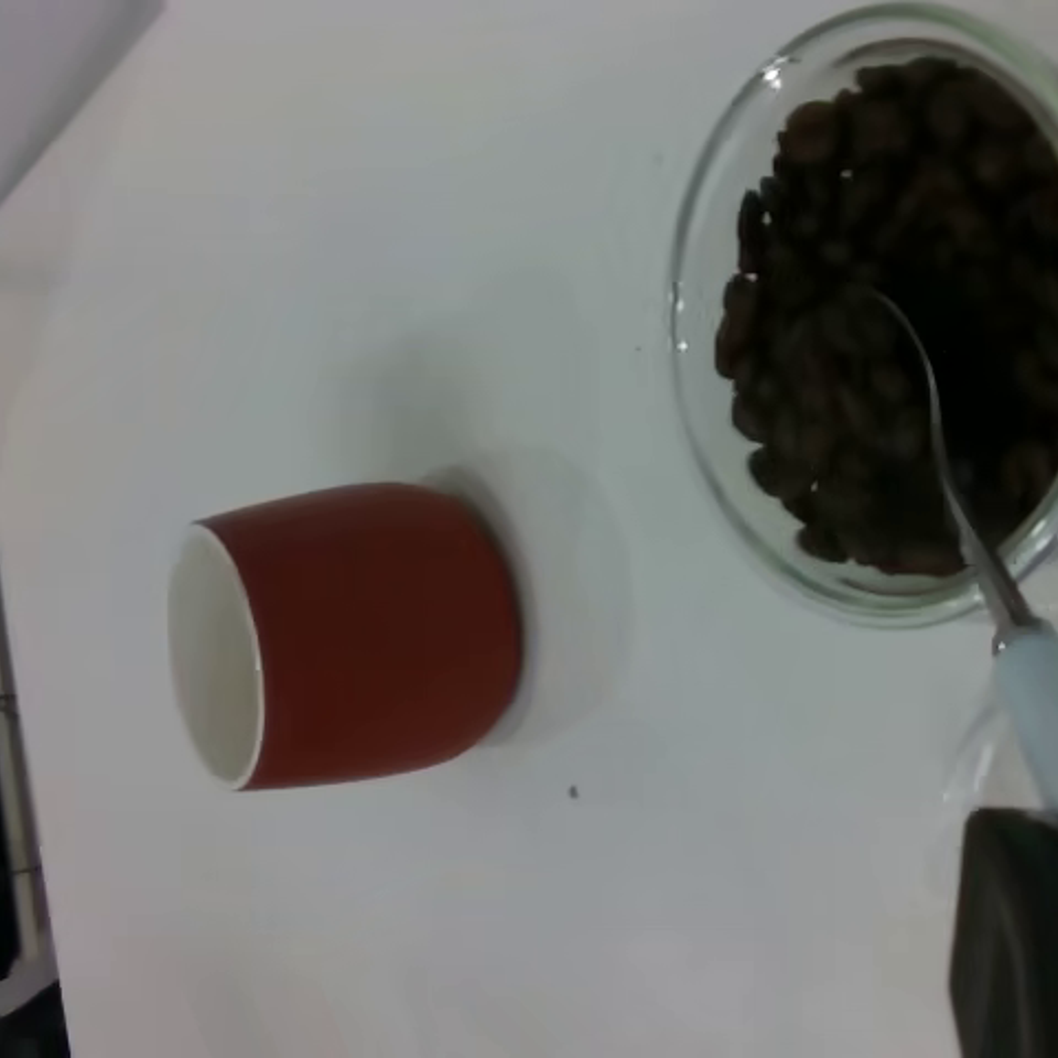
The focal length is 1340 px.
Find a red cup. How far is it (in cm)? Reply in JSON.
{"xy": [349, 629], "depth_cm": 37.8}
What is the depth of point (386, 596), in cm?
38.7
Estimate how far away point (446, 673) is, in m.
0.397
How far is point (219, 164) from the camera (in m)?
0.564
